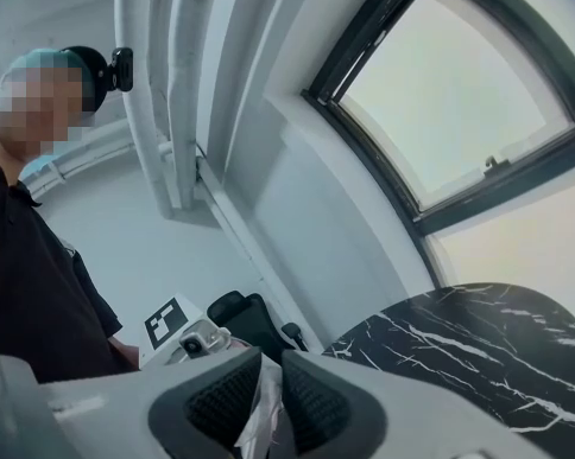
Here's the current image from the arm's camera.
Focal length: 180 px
- what is distance of pixel (305,242) to the camera
- About 39.2 inches
- Quick one: pixel (324,161) or pixel (126,331), which is farther out from the camera?
- Pixel (126,331)
- What is the depth value of pixel (250,249)?
- About 43.0 inches
- Seen from the camera, which is farther off, pixel (410,237) or pixel (290,323)?
- Pixel (290,323)
